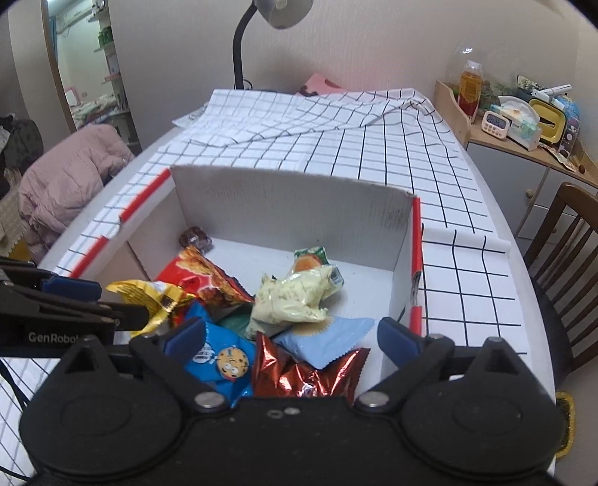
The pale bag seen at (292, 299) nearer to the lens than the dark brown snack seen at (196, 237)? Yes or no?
yes
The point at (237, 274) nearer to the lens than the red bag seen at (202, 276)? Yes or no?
no
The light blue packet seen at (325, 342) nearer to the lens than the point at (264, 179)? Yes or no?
yes
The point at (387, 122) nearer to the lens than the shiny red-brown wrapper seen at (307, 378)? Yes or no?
no
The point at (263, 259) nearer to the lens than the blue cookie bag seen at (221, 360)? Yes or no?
no
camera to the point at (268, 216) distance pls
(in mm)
309
